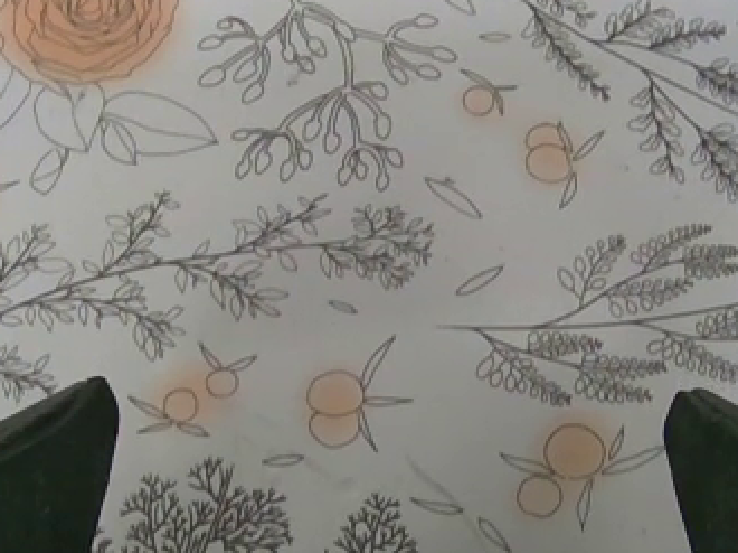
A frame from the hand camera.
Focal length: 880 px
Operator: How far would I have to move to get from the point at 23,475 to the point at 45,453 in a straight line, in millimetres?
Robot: That's roughly 7 mm.
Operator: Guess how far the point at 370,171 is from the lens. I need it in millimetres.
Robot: I'd estimate 186 mm.
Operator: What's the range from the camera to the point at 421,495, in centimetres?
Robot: Approximately 16.7 cm.
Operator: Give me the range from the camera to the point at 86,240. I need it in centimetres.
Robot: 18.4 cm or so.
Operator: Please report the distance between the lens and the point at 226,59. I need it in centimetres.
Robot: 19.5 cm.
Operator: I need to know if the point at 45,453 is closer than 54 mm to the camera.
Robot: no
